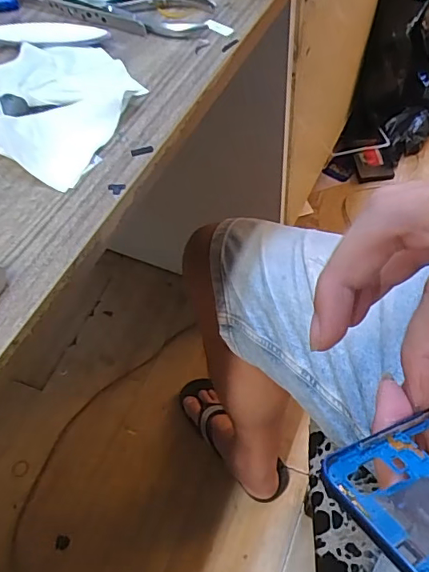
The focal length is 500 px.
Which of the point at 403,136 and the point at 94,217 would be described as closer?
the point at 94,217

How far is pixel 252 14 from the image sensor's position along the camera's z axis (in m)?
0.39

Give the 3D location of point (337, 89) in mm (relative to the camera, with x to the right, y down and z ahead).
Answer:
(323, -513, 1315)

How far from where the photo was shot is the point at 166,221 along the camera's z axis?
3.572 ft

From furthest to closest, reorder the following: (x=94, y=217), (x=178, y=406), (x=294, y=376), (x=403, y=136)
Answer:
(x=403, y=136)
(x=178, y=406)
(x=294, y=376)
(x=94, y=217)

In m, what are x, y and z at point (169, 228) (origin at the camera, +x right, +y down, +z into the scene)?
(-0.096, -0.123, 1.104)

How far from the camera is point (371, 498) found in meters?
0.15

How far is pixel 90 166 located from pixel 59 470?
79.7 cm

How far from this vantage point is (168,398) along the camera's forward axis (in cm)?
99.5

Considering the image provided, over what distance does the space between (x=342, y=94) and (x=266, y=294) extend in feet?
3.40

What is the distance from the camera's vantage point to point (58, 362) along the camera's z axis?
3.503 feet

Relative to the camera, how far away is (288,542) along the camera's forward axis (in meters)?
0.84

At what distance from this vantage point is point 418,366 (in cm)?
18.0

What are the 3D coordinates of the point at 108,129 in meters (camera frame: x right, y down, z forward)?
(-0.065, -0.096, 0.321)

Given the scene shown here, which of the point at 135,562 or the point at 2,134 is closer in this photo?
the point at 2,134

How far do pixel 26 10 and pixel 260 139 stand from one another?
22.93 inches

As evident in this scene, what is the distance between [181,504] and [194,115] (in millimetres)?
755

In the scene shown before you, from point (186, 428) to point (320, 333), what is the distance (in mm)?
820

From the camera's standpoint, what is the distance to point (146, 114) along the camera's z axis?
329mm

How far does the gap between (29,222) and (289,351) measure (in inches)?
10.48

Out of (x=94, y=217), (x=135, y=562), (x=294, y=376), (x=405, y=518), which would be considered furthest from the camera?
(x=135, y=562)

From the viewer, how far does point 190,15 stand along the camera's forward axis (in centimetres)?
39.3

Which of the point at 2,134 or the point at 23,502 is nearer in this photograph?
the point at 2,134
